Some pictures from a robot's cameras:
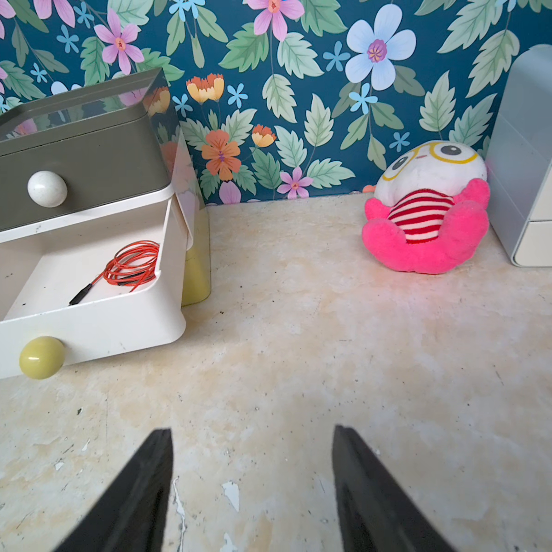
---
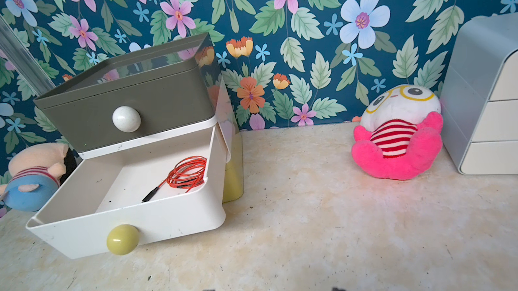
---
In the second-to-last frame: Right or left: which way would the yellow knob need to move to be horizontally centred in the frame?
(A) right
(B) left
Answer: A
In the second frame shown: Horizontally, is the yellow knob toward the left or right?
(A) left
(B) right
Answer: A
